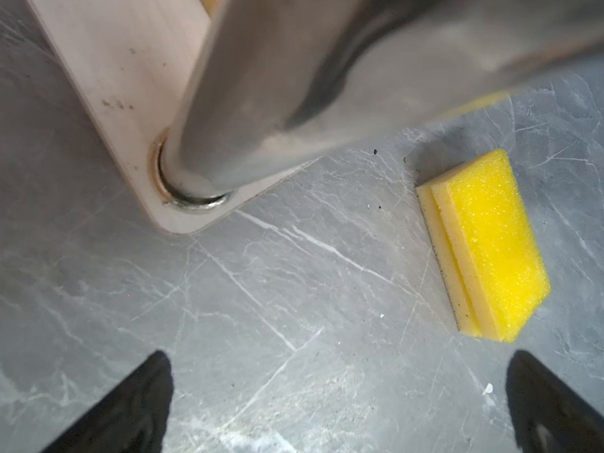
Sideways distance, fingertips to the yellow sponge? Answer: 9.7 centimeters to the right
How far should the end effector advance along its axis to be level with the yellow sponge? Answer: around 14.2 centimeters
